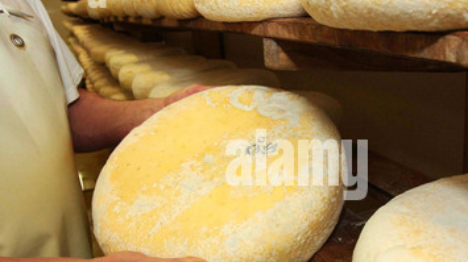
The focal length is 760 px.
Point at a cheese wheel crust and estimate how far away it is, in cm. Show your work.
Pixel: (201, 194)
Opposite edges: (92, 207), (340, 186)
Apparent size = sqrt((340 - 92)^2 + (207 - 186)^2) = 249 px
True size ≈ 30.9 cm
Depth = focal length * true size / apparent size = 760 * 30.9 / 249 = 94.3 cm
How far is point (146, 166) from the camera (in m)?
1.000
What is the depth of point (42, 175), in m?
1.089
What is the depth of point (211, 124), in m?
1.036
